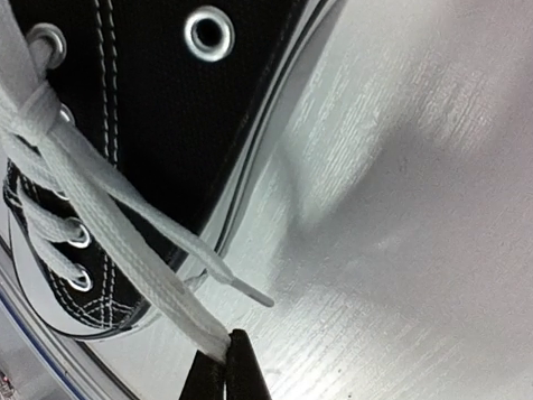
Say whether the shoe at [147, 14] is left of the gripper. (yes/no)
Yes.
